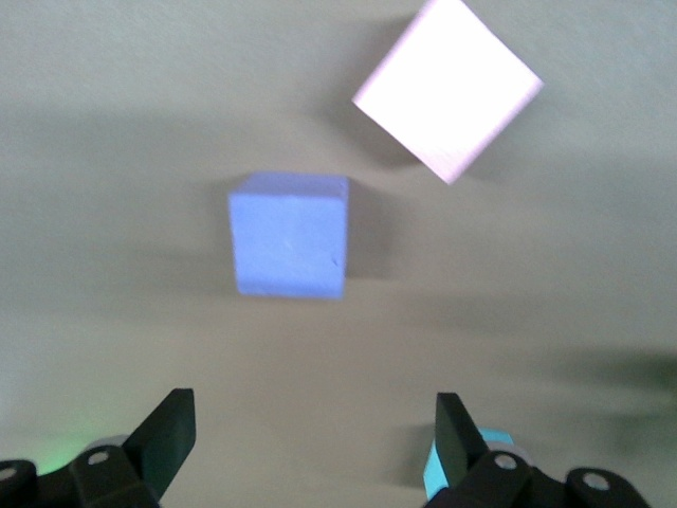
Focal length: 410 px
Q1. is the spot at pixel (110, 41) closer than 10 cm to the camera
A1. No

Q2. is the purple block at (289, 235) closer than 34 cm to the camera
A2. Yes

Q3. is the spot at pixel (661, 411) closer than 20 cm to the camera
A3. No

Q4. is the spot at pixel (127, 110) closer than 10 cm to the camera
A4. No

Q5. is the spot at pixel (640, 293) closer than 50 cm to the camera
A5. Yes

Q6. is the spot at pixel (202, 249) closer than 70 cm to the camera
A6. Yes

